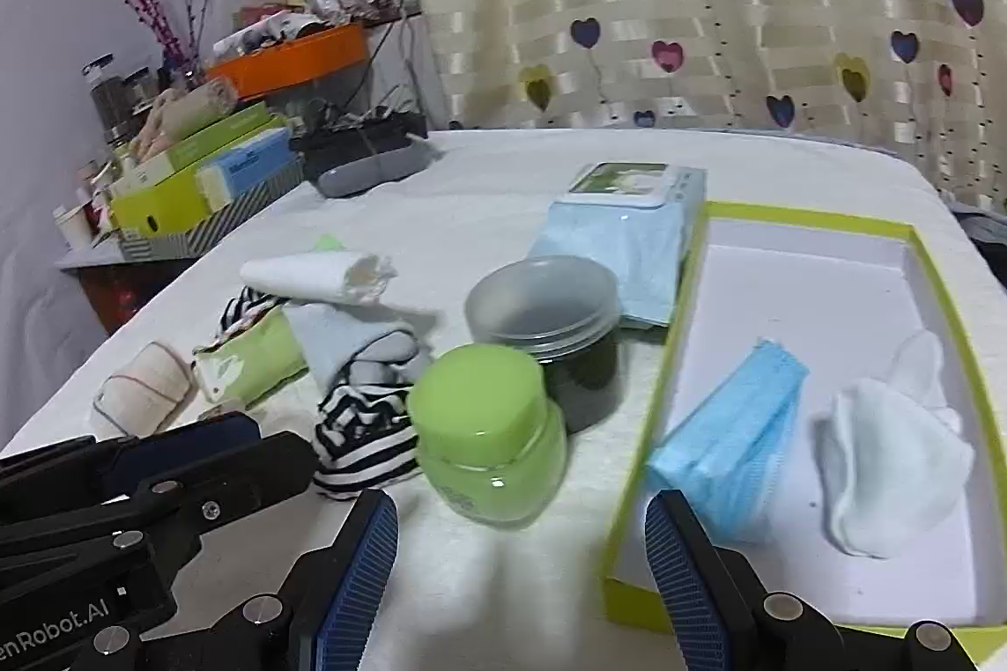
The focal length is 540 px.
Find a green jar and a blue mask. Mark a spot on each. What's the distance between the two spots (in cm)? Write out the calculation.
Green jar: pixel (487, 424), depth ≈ 18.4 cm
Blue mask: pixel (722, 456), depth ≈ 18.3 cm
Difference across the image ≈ 8.5 cm
Depth difference = 18.4 − 18.3 = 0.1 cm
Distance = √(difference across the image² + depth difference²) = √(8.5² + 0.1²) = 8.5 cm
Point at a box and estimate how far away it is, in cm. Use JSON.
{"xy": [840, 289], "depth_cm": 29.7}
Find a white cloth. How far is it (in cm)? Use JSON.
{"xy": [331, 277], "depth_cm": 25.1}
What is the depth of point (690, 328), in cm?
28.7
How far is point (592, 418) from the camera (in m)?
0.250
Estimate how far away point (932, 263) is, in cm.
24.9
